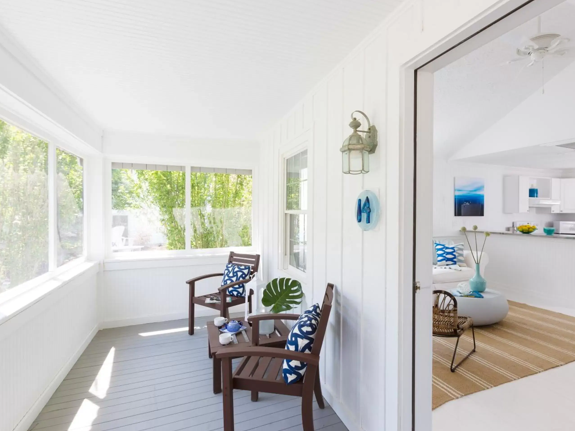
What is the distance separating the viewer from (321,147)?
2.66 metres

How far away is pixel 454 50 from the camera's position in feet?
4.87

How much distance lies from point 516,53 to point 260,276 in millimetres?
3754

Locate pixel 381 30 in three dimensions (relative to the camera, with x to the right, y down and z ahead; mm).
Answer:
(531, -1049, 1826)

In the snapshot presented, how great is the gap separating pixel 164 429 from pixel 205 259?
2.58 m

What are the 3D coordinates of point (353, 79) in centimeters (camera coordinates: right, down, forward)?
(44, -91, 217)

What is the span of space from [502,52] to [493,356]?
300cm

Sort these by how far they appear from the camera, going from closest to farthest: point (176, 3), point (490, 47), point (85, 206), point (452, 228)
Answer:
point (176, 3)
point (490, 47)
point (85, 206)
point (452, 228)

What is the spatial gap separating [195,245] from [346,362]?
314 centimetres

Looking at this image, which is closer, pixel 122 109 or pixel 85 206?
pixel 122 109

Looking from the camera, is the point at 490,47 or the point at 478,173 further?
the point at 478,173

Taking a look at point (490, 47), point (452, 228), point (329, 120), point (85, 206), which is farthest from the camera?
point (452, 228)

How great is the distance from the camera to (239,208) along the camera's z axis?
16.5 feet

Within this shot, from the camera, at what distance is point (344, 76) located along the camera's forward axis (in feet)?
7.53

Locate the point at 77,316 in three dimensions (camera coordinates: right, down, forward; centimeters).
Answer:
(-210, 102, 344)

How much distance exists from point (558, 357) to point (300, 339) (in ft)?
8.89

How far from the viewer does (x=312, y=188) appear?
9.33 feet

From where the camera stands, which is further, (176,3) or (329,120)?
(329,120)

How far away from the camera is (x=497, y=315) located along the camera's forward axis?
369 cm

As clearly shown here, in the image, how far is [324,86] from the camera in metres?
2.60

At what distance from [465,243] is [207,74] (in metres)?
5.26

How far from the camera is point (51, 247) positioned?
3.07 metres

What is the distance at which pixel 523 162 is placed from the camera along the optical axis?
5711 mm
